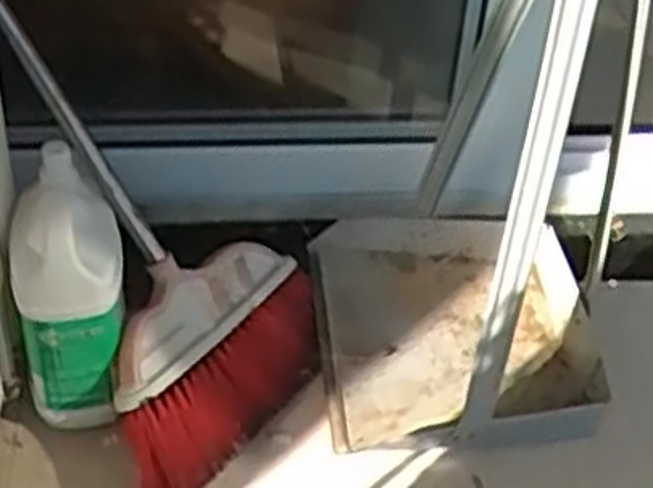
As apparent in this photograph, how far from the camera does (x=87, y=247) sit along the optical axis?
88.6cm

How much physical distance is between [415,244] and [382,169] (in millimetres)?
93

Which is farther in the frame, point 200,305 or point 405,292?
point 405,292

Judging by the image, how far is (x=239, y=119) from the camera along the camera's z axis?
1.206 m

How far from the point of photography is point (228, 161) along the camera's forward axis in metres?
1.203

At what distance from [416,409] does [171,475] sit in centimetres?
25.0

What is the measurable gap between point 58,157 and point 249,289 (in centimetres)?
22.7

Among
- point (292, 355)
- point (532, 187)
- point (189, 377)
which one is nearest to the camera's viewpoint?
point (532, 187)

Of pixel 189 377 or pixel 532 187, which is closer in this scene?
pixel 532 187

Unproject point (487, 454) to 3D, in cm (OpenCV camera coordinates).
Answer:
(15.0, 19.6, 99.8)

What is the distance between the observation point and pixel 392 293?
1177 millimetres

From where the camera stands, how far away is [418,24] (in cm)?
123.6

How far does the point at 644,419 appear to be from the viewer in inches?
40.20

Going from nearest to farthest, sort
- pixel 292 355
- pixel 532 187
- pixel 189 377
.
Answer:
pixel 532 187
pixel 189 377
pixel 292 355

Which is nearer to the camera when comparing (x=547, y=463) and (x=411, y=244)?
(x=547, y=463)

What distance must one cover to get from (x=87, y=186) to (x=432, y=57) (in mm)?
463

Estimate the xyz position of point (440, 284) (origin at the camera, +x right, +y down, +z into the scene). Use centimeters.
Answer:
(12.6, 4.5, 118.6)

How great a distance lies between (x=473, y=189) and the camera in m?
1.168

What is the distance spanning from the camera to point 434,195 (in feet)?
3.832

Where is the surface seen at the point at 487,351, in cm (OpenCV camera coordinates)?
(14.0, 9.4, 93.2)

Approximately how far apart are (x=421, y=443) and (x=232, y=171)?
15.18 inches

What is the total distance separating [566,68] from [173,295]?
1.348 feet

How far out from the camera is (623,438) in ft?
3.315
